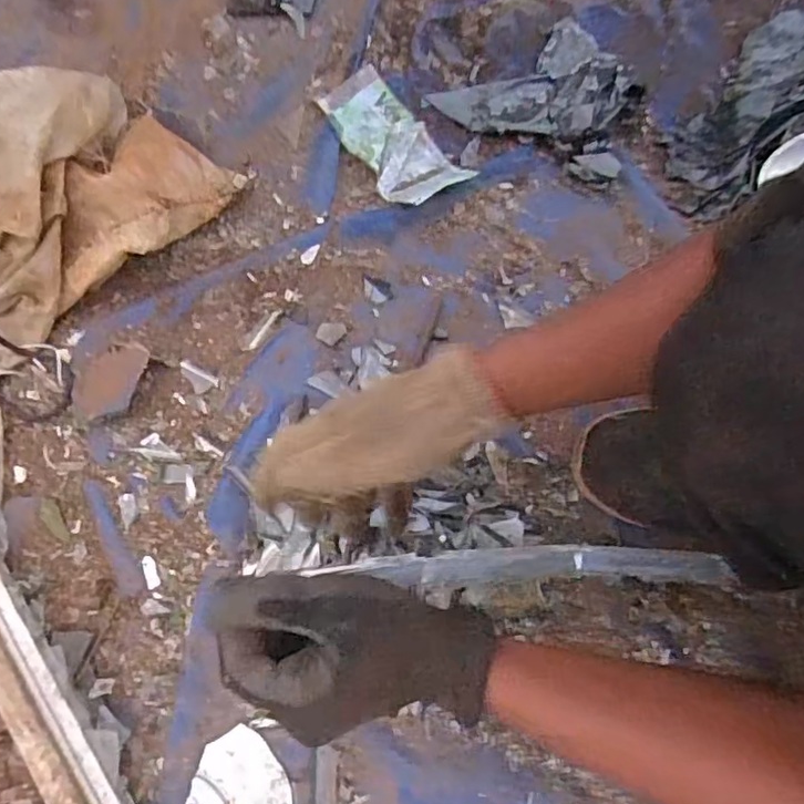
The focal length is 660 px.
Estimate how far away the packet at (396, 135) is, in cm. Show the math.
Edge pixels: (333, 89), (436, 195)
Physical size ≈ 14.7 cm
Size in pixels = √((436 - 333)² + (195 - 89)²) = 148 px
Depth = focal length · physical size / size in pixels = 660 · 14.7 / 148 = 65.6 cm
